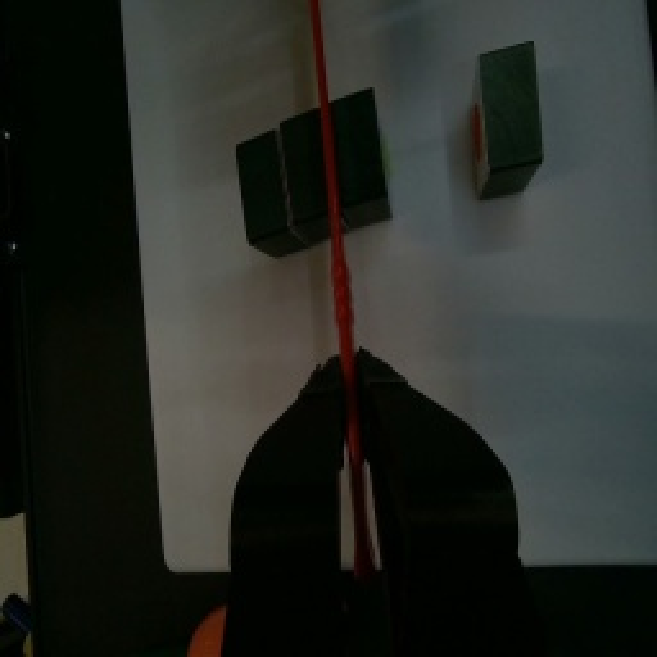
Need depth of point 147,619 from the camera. 241 millimeters
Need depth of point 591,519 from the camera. 181 millimeters
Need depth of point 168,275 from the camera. 243 millimeters
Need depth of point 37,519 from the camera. 267 millimeters
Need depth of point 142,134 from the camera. 252 millimeters
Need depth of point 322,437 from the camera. 88 millimeters
